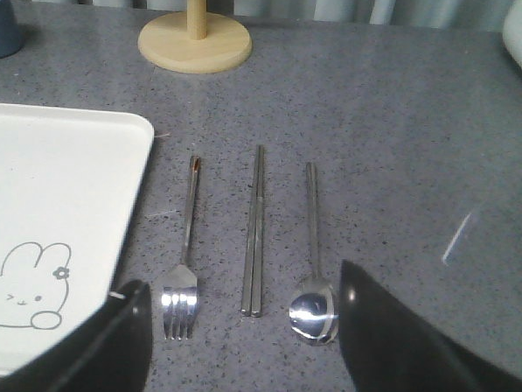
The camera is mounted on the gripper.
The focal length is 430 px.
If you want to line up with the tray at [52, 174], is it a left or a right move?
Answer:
left
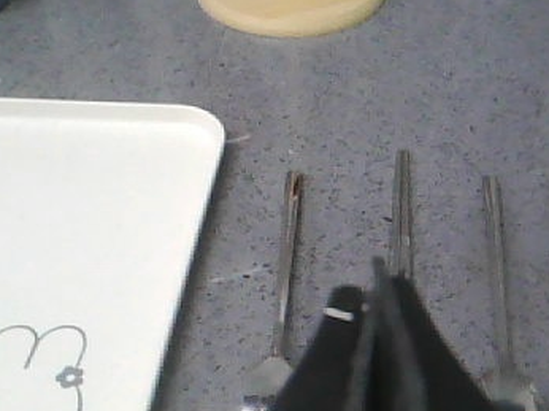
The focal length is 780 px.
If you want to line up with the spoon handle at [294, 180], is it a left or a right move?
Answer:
left
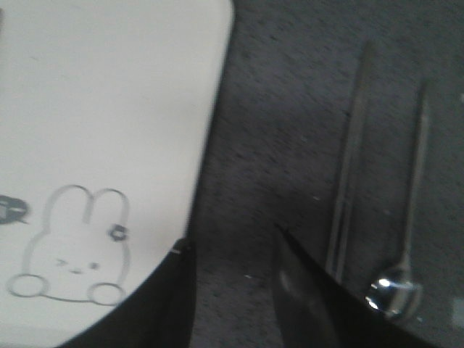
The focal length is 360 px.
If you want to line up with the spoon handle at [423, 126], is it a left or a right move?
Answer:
right
